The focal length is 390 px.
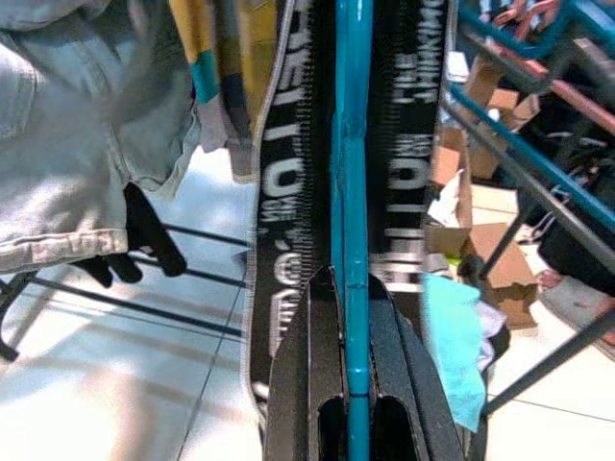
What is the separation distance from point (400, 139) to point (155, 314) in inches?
35.83

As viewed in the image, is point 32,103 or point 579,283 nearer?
point 32,103

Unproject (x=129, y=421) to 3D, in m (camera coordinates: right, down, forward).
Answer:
(-0.363, 0.399, 0.791)

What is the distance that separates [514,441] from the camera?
0.802m

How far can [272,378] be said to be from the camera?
7.3cm

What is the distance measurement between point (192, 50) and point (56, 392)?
82.2 cm

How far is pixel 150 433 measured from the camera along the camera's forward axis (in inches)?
30.73

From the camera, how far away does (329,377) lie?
0.069m

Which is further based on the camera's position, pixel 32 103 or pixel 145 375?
pixel 145 375

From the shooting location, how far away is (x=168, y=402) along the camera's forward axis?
2.668ft

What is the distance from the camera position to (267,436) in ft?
0.207

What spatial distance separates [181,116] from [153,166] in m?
0.062

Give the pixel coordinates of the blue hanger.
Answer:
(353, 173)

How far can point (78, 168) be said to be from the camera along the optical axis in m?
0.365

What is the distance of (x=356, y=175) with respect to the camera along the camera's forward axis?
0.275 ft

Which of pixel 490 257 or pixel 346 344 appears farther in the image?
pixel 490 257

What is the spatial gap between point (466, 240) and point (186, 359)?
2.345 feet

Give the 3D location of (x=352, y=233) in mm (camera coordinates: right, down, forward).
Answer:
(9, 2, 77)
